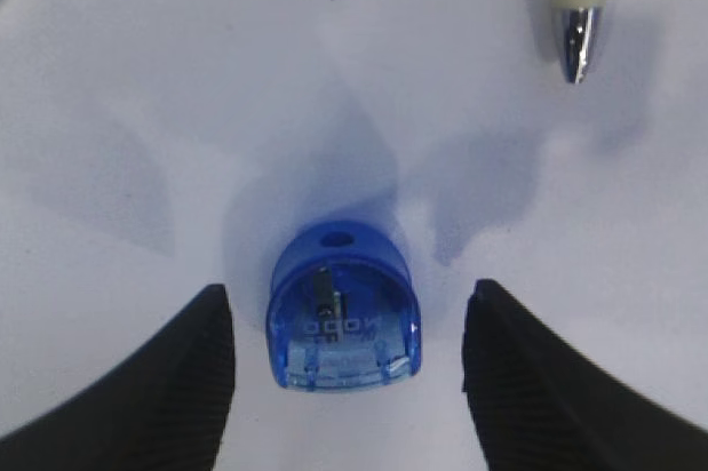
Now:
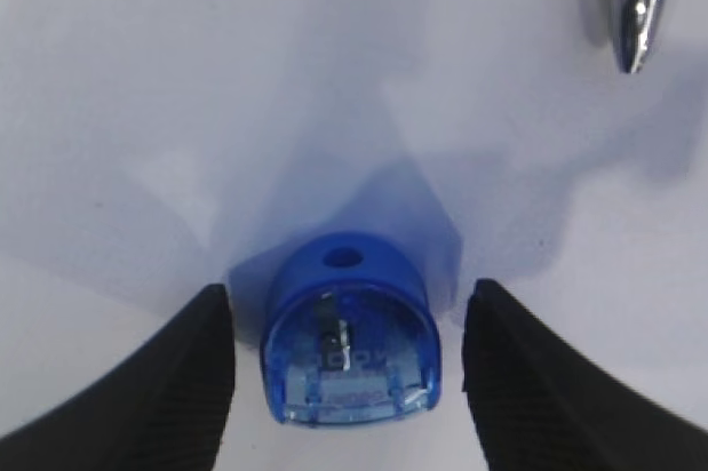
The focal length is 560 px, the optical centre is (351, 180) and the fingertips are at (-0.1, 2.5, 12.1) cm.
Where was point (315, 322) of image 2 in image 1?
[313, 294]
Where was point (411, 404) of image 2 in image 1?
[395, 371]
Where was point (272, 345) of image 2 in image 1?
[276, 316]
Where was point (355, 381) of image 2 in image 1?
[347, 351]
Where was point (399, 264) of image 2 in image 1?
[386, 246]
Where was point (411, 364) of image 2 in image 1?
[396, 336]
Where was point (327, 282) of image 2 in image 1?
[324, 258]
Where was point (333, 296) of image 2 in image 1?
[329, 270]
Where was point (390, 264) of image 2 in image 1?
[378, 245]
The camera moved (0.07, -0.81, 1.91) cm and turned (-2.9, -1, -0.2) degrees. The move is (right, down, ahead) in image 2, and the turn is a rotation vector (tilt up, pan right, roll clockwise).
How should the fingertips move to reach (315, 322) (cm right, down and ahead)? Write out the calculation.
In image 1: (313, 294)
Lens distortion: small
Corrected for the turn = (313, 294) rotated by (2.9, 1, 0.2) degrees = (323, 265)
Disparity in y = 265 − 322 = -57 px
Pixels from centre = 265 − 180 = 85 px
Depth = (focal length × move down − pixels from centre × move ahead) ÷ disparity = (560 × (-0.81) − 85 × 1.91) ÷ (-57) = (-453.6 − 162.35) ÷ (-57) = -615.95 ÷ (-57) = 10.8 cm
Right of the camera = (x − centre x) × depth ÷ focal length = (315 − 351) × 10.8 ÷ 560 = -0.7 cm
Down from the camera = (y − centre y) × depth ÷ focal length = (322 − 180) × 10.8 ÷ 560 = 2.7 cm
From the fingertips = (right, down, depth) − fingertips = (-0.7, 2.7, 10.8) − (-0.1, 2.5, 12.1) = (-0.6, 0.2, -1.3) cm
Between the fingers? yes
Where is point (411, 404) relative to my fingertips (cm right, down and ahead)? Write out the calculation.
In image 1: (395, 371)
Lens distortion: small
Corrected for the turn = (395, 371) rotated by (2.9, 1, 0.2) degrees = (403, 340)
Disparity in y = 340 − 404 = -64 px
Pixels from centre = 340 − 180 = 160 px
Depth = (focal length × move down − pixels from centre × move ahead) ÷ disparity = (560 × (-0.81) − 160 × 1.91) ÷ (-64) = (-453.6 − 305.6) ÷ (-64) = -759.2 ÷ (-64) = 11.9 cm
Right of the camera = (x − centre x) × depth ÷ focal length = (411 − 351) × 11.9 ÷ 560 = 1.3 cm
Down from the camera = (y − centre y) × depth ÷ focal length = (404 − 180) × 11.9 ÷ 560 = 4.8 cm
From the fingertips = (right, down, depth) − fingertips = (1.3, 4.8, 11.9) − (-0.1, 2.5, 12.1) = (1.4, 2.3, -0.2) cm
Between the fingers? no
